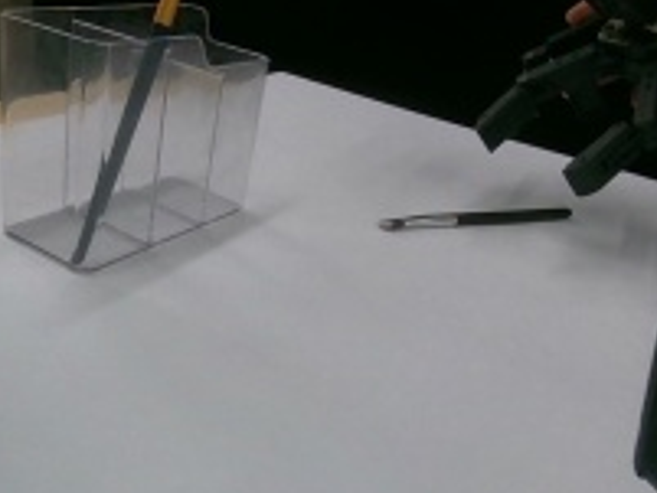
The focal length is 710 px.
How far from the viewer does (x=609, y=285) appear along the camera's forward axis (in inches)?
16.63

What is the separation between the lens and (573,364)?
333 millimetres

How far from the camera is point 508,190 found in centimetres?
53.9

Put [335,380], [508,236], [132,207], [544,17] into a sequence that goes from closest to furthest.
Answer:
[335,380]
[132,207]
[508,236]
[544,17]

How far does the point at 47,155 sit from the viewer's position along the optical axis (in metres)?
0.293

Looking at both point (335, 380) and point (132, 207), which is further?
point (132, 207)

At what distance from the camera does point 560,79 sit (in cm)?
47.2

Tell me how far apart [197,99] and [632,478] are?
0.776 feet

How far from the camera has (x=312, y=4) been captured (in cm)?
135.7

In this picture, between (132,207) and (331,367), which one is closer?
(331,367)

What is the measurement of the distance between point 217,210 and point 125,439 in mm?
181

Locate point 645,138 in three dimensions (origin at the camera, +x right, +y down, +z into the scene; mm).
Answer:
(169, -57, 413)

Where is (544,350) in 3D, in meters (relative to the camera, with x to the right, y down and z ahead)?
(0.097, 0.049, 0.337)

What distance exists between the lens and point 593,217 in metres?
0.520

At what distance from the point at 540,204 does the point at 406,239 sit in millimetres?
153

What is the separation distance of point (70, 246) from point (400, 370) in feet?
0.503

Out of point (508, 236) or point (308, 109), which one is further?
point (308, 109)

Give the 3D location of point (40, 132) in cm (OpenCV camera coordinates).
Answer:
(-12.2, -4.8, 29.1)

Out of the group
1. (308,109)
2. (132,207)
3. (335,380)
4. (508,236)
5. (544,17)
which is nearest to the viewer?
(335,380)

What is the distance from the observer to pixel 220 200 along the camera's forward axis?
38.0 centimetres

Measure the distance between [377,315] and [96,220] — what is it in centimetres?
13.4

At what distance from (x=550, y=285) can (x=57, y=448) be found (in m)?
0.286

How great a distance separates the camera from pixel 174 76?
12.13 inches
